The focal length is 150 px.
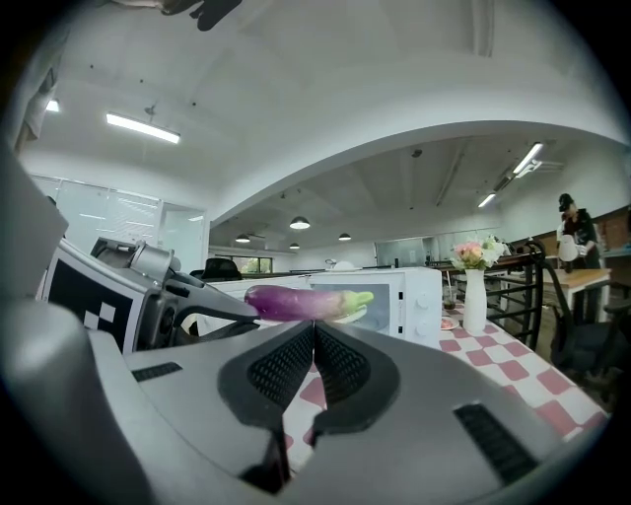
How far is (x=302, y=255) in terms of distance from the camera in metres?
5.673

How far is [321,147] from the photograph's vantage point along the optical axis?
4.822 ft

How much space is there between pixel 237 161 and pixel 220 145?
471 millimetres

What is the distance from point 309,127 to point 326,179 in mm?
1668

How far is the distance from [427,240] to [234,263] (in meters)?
5.176

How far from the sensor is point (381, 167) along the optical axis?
2723mm

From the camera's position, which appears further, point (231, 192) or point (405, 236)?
point (405, 236)

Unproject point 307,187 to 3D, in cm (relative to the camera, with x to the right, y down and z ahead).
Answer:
(-23.8, -159.6, 356.5)

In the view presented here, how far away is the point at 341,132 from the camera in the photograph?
53.30 inches

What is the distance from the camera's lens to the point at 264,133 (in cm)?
210.2

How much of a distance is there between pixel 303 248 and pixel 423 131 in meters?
4.994

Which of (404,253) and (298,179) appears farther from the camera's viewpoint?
(404,253)

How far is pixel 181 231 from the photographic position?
2417 millimetres

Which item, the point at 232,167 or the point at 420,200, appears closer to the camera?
the point at 232,167

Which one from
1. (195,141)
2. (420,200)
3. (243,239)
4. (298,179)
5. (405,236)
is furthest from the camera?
(243,239)

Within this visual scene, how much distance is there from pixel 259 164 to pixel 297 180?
0.863 m

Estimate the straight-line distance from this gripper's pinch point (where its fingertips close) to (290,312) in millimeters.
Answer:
66

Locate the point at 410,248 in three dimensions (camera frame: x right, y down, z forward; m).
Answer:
(3.032, -0.114, 4.359)

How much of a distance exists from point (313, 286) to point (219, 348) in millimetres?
508

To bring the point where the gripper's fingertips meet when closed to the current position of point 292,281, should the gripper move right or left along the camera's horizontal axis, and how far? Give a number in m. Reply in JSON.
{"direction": "left", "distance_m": 0.074}

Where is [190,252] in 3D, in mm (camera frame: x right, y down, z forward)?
(-2594, 8, 2547)

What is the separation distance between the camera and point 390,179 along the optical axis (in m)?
3.032

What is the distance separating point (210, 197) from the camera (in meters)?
2.801

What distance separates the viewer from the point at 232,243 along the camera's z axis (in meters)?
4.817

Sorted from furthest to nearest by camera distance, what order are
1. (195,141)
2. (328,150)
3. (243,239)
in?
(243,239) → (195,141) → (328,150)

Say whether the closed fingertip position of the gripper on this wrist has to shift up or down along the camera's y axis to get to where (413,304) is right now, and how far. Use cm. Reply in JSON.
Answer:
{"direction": "down", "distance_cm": 8.8}

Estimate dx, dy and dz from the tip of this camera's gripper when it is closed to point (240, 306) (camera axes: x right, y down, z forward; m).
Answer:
(-0.074, 0.005, 0.037)
